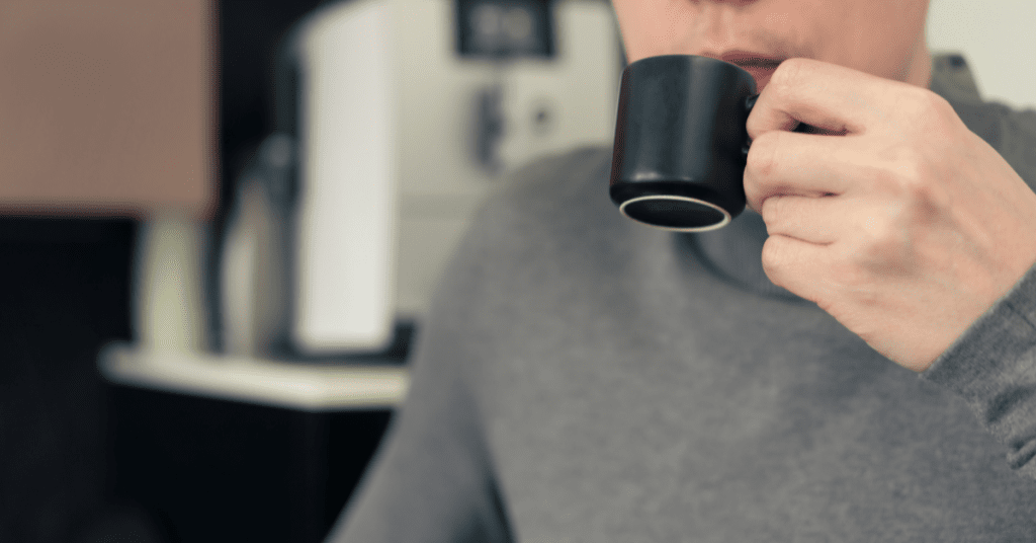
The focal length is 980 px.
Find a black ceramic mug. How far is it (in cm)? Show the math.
Pixel: (682, 142)
Endpoints: (672, 230), (692, 55)
Size in pixels = √((692 − 672)² + (230 − 55)²) = 176 px
True size ≈ 6.8 cm
Depth = focal length × true size ÷ size in pixels = 980 × 6.8 ÷ 176 = 37.9 cm
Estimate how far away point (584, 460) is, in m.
0.548
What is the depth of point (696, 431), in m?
0.517
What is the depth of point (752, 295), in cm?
52.2
